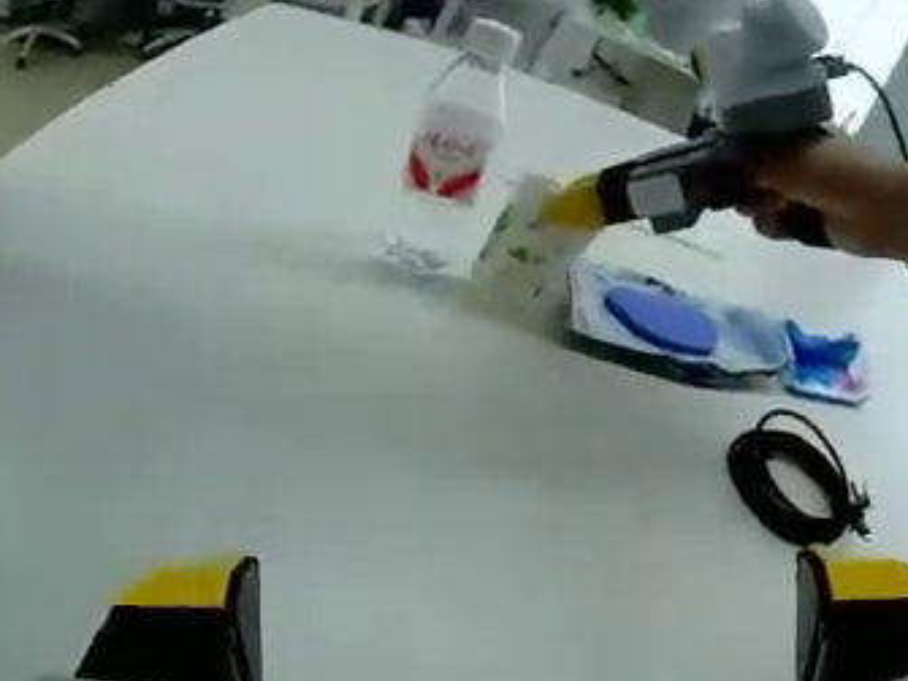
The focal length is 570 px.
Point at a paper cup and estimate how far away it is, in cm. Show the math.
Location: (524, 261)
Opposite edges: (493, 226), (571, 264)
Span in the image = sqrt((571 - 493)**2 + (264 - 226)**2) = 87 px
Actual span ~ 5.7 cm
Distance = focal length * actual span / span in the image = 570 * 5.7 / 87 = 37.3 cm
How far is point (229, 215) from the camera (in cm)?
37.0
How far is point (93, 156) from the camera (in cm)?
35.9
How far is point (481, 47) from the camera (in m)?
0.317
